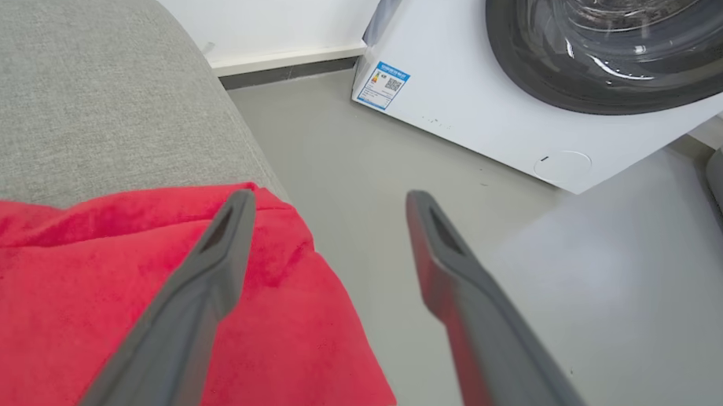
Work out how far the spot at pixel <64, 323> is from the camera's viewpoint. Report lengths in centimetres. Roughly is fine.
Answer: 14 centimetres.
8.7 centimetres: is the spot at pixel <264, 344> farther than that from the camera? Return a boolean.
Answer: True
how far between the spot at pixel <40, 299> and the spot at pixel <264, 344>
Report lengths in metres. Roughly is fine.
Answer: 0.09 metres.
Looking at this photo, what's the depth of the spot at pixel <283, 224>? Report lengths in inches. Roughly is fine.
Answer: 8 inches.
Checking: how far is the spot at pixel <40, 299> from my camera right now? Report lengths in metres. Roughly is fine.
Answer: 0.14 metres.
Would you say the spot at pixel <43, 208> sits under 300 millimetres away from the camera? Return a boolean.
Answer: True
